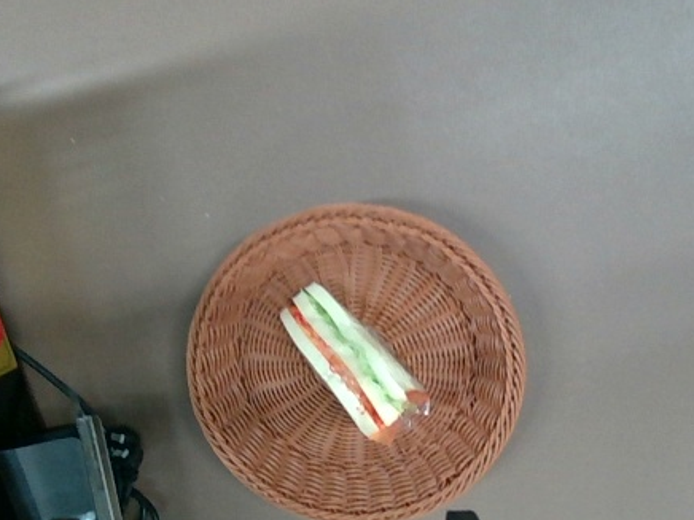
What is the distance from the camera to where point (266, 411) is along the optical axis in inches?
22.78

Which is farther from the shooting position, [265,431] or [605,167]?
[265,431]

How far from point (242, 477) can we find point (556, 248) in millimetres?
349

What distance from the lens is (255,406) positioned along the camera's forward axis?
1.897ft

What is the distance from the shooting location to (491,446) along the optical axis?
20.65 inches

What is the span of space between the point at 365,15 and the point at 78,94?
0.26 metres

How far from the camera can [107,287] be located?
0.59 meters

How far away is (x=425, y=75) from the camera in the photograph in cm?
53.9

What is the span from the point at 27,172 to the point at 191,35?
0.20m

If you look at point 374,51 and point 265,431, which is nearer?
point 374,51

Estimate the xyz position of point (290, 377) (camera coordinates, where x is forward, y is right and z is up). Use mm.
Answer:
(570, -53, -110)

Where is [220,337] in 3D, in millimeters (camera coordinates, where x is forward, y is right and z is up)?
(550, -113, -70)

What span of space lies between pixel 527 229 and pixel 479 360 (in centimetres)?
12.4

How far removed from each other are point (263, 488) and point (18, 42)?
45.2 cm

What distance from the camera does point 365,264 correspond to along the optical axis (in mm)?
549

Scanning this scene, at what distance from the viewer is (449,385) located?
56.0 centimetres

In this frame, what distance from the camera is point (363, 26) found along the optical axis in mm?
537

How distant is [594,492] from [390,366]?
0.27 meters

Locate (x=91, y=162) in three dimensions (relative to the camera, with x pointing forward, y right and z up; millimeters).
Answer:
(570, -232, 87)

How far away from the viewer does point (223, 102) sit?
1.819 ft
